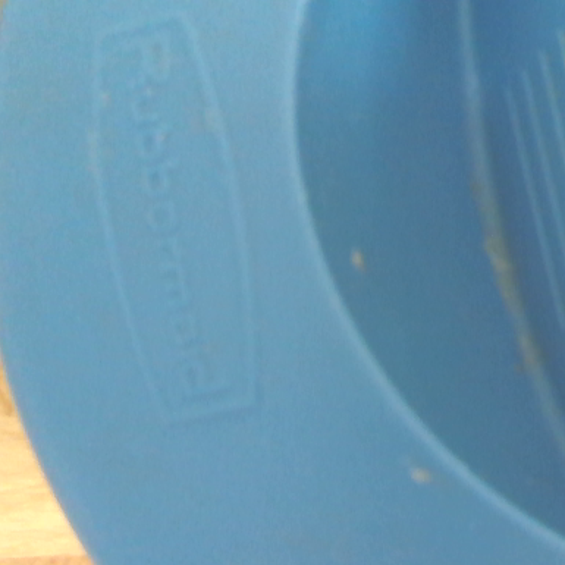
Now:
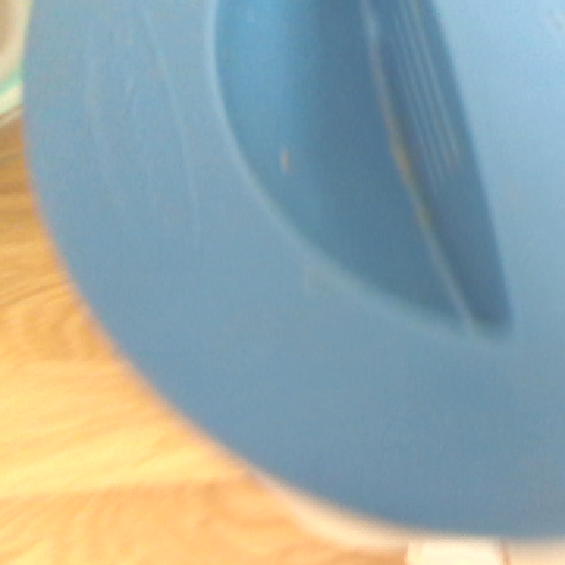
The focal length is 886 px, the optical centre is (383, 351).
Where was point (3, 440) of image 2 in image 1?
out of view
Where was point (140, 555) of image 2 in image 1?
out of view
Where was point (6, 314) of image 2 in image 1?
out of view
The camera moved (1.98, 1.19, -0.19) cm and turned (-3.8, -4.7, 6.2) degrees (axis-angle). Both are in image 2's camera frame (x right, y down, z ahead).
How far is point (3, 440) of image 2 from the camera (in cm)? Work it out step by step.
In image 1: out of view, so can't triangulate
Depth by eye ≈ 33.9 cm
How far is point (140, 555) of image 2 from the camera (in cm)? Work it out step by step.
In image 1: out of view, so can't triangulate
Depth by eye ≈ 33.3 cm
